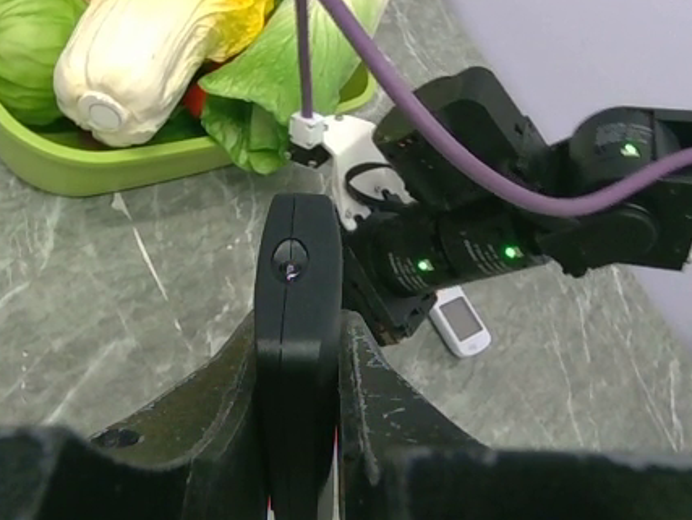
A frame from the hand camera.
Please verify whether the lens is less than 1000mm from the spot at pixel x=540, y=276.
yes

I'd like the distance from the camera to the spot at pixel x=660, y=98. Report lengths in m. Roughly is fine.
0.78m

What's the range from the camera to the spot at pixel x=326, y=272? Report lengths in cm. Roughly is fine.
10cm

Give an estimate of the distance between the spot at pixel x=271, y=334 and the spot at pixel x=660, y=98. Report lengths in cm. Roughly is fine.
83cm

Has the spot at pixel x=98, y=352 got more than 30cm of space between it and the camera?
yes

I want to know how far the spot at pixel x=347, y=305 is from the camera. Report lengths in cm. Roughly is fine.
44cm

